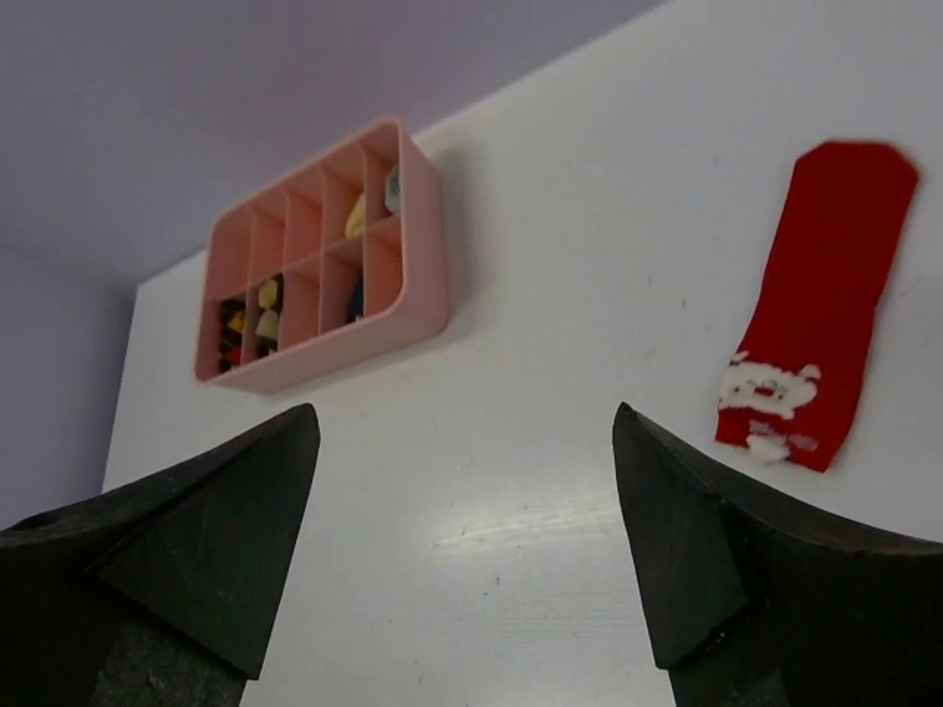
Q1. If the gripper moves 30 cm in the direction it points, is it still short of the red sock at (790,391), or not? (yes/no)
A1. No

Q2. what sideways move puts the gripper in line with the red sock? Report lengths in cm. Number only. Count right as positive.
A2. +21.5

